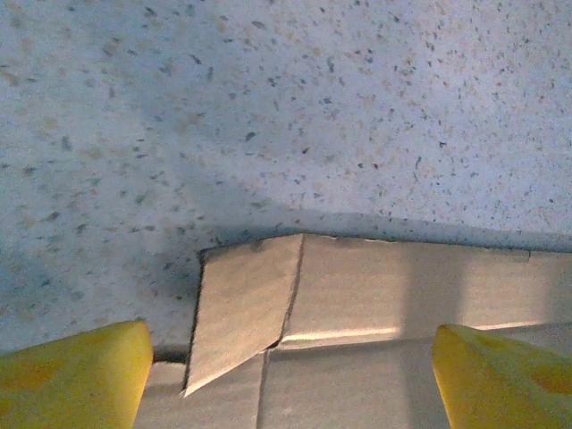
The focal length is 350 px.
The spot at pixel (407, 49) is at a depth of 16 cm.
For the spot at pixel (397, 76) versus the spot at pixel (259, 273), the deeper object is the spot at pixel (397, 76).
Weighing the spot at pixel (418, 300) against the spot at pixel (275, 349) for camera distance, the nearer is the spot at pixel (275, 349).
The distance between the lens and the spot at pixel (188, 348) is 12 cm.
